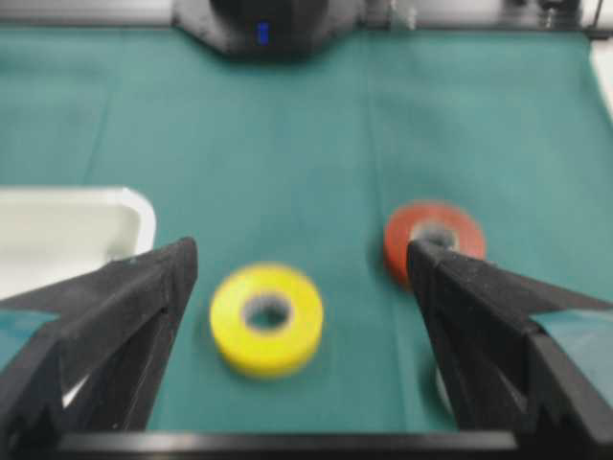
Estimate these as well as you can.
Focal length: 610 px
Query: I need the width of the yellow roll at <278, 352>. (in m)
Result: It's about 0.074 meters across.
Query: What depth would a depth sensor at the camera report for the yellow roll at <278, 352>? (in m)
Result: About 0.390 meters.
